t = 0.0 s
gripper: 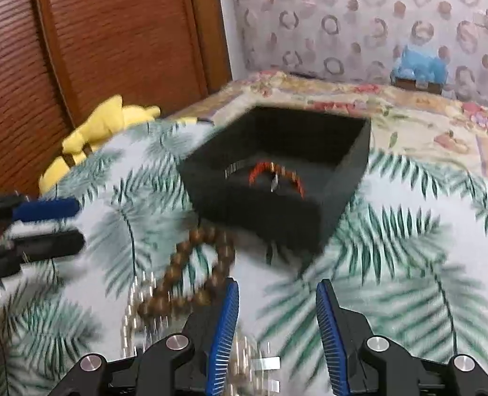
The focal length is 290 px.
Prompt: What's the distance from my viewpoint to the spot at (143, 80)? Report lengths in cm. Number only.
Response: 110.1

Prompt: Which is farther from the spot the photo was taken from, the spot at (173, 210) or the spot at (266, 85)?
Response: spot at (266, 85)

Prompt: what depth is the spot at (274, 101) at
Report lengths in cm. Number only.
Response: 124.5

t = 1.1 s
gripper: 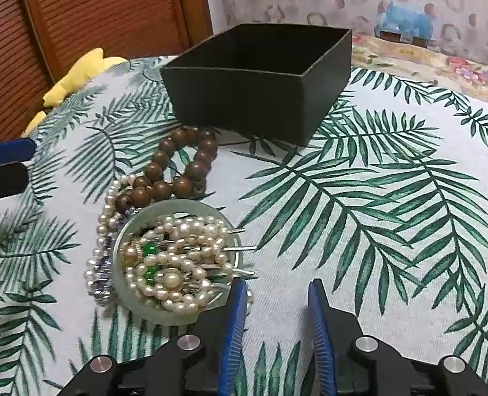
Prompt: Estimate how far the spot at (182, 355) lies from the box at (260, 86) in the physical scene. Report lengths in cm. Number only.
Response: 16.5

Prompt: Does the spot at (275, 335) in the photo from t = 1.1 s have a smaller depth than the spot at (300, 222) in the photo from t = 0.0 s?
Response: Yes.

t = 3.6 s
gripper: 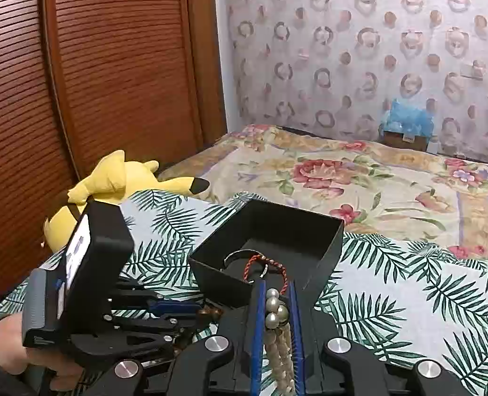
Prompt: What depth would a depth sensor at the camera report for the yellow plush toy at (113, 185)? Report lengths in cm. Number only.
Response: 76.8

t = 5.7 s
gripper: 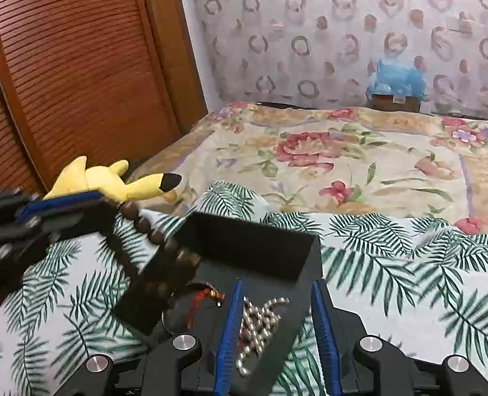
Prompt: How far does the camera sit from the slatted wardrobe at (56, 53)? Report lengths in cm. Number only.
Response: 78.8

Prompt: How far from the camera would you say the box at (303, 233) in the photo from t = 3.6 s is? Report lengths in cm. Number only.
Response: 34.9

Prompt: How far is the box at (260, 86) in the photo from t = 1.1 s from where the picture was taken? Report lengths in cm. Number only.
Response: 18.5

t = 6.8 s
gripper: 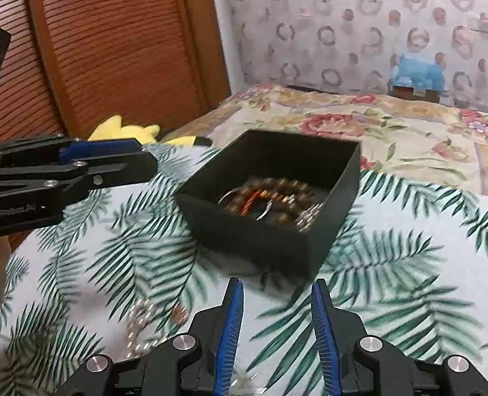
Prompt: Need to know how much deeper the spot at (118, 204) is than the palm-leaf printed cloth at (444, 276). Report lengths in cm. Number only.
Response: 18.7

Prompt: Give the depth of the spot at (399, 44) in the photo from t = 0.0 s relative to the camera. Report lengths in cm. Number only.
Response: 153.7

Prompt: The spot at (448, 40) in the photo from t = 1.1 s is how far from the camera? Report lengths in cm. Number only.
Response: 133.7

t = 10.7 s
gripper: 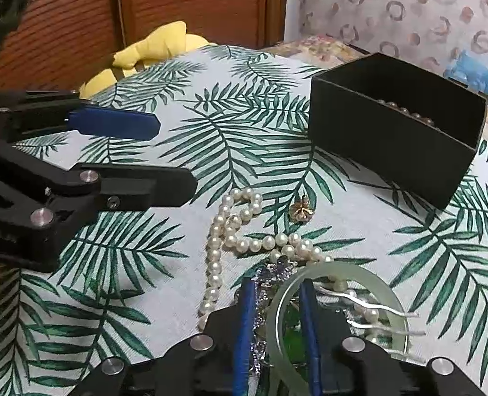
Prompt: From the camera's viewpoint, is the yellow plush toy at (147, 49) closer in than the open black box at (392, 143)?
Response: No.

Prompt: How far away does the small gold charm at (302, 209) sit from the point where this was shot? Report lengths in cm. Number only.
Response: 17.8

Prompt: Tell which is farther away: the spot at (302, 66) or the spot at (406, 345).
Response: spot at (302, 66)

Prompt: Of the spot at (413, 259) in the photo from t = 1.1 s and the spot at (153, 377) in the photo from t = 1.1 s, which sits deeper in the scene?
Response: spot at (413, 259) in the photo from t = 1.1 s

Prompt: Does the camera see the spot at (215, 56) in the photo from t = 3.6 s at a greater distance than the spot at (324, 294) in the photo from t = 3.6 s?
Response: Yes.

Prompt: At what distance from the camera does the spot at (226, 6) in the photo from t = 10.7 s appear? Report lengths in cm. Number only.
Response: 104.3

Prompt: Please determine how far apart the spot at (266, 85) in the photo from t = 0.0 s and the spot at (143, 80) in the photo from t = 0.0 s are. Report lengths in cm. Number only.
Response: 58.7

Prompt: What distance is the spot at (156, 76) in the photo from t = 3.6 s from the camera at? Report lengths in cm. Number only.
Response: 119.1

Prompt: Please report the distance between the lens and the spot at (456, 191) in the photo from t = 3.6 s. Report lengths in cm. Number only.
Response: 92.8

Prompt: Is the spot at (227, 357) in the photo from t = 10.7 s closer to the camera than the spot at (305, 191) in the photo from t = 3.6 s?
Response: Yes.

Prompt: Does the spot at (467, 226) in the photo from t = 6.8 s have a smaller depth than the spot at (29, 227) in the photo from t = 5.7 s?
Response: No.

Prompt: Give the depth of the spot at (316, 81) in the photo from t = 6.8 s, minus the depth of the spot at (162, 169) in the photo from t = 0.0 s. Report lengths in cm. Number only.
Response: 166.0

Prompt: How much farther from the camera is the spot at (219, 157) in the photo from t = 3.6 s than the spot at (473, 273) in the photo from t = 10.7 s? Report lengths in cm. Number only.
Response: 116.1

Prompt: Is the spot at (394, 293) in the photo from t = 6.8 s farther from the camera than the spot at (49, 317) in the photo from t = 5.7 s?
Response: No.

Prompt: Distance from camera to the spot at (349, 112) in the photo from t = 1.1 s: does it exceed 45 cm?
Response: No.

